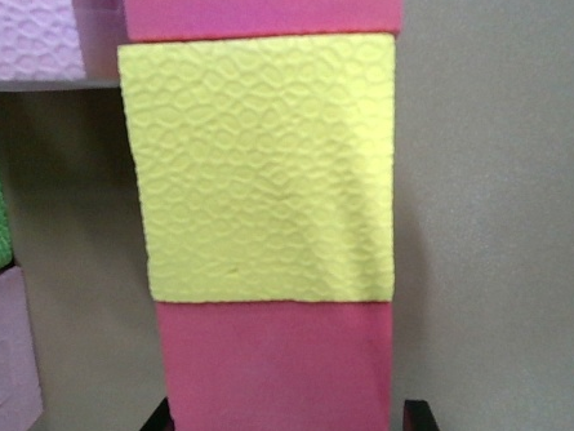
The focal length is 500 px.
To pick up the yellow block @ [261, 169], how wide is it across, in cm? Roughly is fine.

roughly 6 centimetres

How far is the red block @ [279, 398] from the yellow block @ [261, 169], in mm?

roughly 61 millimetres

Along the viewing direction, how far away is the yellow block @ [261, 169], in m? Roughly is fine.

roughly 0.11 metres

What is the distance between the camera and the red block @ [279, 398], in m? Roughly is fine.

roughly 0.13 metres

